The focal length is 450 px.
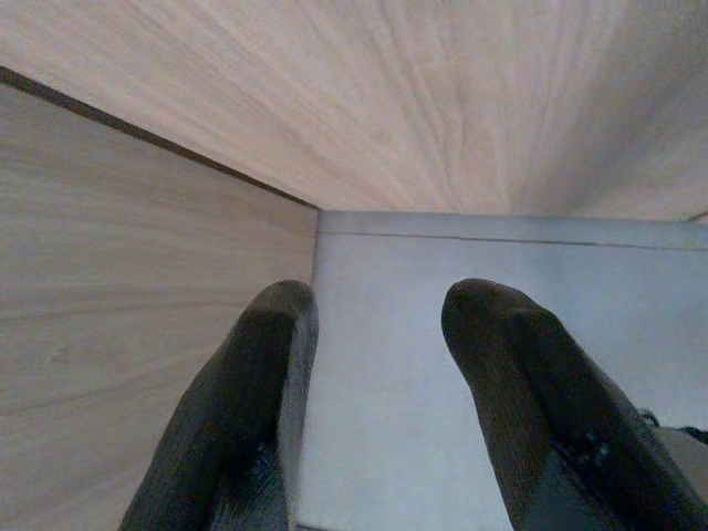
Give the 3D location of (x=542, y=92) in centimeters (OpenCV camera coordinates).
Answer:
(9.9, -8.7, 23.4)

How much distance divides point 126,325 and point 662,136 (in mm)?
416

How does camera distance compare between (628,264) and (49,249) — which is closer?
(49,249)

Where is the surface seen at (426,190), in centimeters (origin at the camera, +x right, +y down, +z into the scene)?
(8.3, -7.7, 52.0)

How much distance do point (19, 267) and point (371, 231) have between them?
0.52m

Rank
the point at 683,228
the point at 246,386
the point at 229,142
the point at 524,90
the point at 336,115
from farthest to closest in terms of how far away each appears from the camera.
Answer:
the point at 683,228 > the point at 229,142 > the point at 336,115 > the point at 524,90 > the point at 246,386

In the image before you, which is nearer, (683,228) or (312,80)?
(312,80)

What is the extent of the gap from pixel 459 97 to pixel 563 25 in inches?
3.06

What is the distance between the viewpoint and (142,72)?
23.9cm

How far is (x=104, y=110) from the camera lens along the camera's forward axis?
307 millimetres

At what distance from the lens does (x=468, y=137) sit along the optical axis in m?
0.32

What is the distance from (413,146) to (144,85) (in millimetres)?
191

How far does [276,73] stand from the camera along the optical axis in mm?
231

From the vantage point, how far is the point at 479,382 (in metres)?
0.08

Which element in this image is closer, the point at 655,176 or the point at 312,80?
the point at 312,80

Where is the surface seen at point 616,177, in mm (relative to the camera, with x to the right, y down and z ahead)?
(236, -72, 400)

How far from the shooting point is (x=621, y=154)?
0.33 metres

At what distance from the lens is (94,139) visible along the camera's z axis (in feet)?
1.07

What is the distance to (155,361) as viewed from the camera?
39.7 centimetres

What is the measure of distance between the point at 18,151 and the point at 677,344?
730mm

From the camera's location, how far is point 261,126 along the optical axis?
320 mm

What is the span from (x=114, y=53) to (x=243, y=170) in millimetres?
254

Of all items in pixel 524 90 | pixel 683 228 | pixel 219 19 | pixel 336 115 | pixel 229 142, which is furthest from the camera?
pixel 683 228
